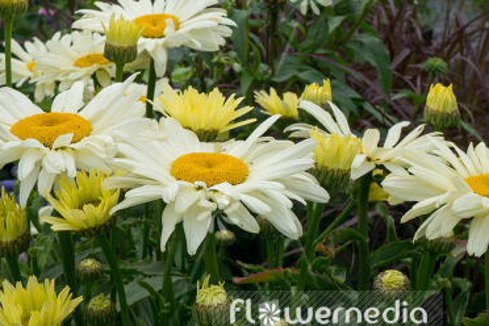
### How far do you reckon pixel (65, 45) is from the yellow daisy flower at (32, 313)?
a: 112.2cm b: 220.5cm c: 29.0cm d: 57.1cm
c: 29.0cm

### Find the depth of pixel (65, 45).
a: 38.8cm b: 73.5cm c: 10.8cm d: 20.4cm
b: 73.5cm

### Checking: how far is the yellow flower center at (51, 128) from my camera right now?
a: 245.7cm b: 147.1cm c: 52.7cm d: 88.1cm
c: 52.7cm

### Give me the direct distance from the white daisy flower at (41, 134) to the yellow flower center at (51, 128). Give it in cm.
0.7cm

